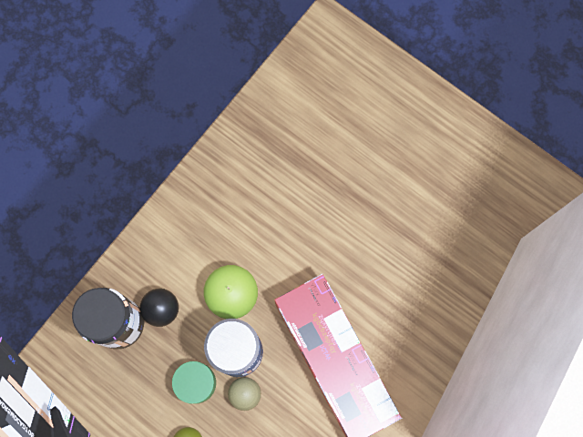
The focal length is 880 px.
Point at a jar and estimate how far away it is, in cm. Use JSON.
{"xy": [107, 319], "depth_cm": 105.0}
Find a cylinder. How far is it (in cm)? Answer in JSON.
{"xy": [194, 382], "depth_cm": 112.4}
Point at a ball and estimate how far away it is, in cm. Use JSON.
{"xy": [244, 393], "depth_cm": 111.4}
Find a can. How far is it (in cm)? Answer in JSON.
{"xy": [233, 348], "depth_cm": 104.7}
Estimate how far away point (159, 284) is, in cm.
118.7
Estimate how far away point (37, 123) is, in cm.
194.7
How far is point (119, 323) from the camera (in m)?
1.048
